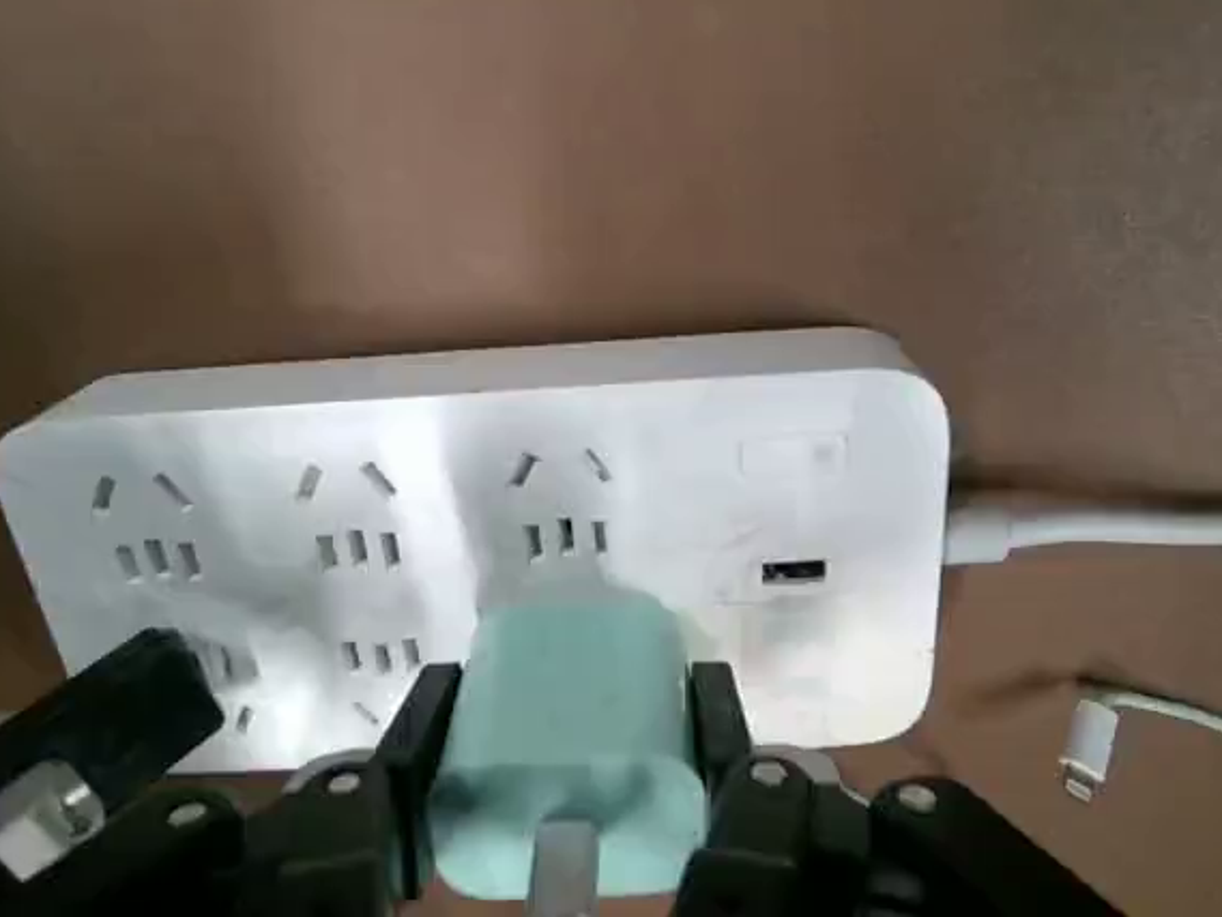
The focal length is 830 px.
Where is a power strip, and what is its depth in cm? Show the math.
Pixel: (475, 507)
Opposite edges: (33, 587), (944, 530)
Apparent size = √((944 - 33)² + (587 - 530)²) = 913 px
True size ≈ 18.1 cm
Distance from the camera = focal length · true size / apparent size = 830 · 18.1 / 913 = 16.5 cm
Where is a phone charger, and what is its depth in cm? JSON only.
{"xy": [565, 741], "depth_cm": 12.5}
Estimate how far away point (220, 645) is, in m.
0.17
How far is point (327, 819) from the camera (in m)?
0.10
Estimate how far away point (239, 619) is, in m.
0.17
